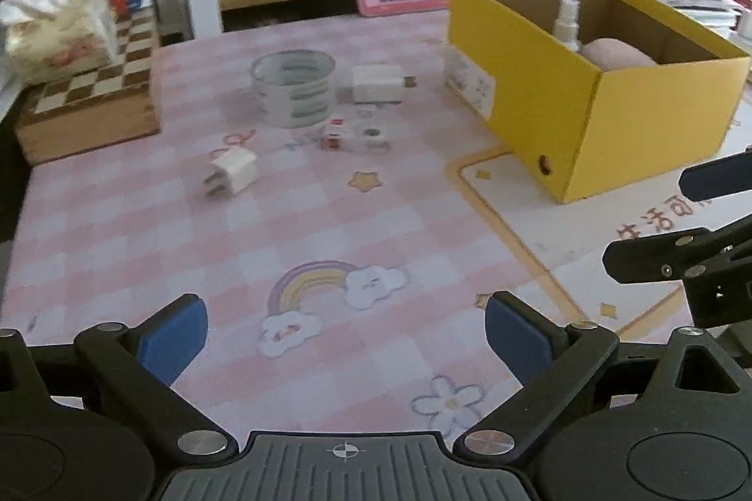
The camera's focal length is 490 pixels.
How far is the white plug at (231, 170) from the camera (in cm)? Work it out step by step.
True size ≈ 3.7 cm
Edges: (231, 148), (231, 194)
Size in pixels = 194 - 148 = 46 px
Depth = focal length · true size / size in pixels = 490 · 3.7 / 46 = 39.4 cm
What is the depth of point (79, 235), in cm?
34.6
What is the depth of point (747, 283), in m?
0.105
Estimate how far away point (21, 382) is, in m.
0.065
